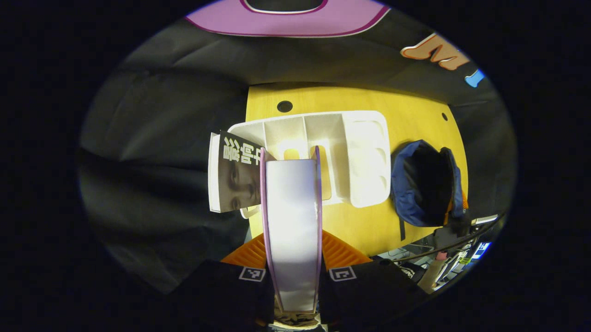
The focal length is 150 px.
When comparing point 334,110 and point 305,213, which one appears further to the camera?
point 334,110

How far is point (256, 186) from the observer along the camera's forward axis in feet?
1.066

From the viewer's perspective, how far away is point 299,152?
0.469m

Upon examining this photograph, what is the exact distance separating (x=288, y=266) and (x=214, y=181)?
19.4cm

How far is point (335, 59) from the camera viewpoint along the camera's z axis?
267mm

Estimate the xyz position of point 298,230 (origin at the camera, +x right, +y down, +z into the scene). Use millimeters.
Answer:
(2, 49, 93)

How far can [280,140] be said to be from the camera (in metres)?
0.415

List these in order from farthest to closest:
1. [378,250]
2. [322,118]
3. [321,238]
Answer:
[378,250], [322,118], [321,238]

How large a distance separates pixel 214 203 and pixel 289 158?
298mm

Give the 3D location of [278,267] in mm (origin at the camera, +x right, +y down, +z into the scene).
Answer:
(-13, 85, 87)

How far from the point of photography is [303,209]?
9.6 centimetres

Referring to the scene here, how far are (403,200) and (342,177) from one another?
0.848 feet

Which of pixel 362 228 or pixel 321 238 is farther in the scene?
pixel 362 228

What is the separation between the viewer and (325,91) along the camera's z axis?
0.487 metres

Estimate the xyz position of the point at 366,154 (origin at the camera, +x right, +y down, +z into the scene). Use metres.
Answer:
(0.154, -0.034, 0.294)

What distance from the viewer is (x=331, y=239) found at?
0.117m

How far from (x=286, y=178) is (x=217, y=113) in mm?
497

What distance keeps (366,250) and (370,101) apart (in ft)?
2.134

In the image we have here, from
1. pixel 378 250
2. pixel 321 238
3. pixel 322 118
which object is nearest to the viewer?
pixel 321 238

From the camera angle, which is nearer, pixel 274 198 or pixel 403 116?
pixel 274 198

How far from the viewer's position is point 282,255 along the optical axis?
9.0 cm

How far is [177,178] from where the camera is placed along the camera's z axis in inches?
15.98

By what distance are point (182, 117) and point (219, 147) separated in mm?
258
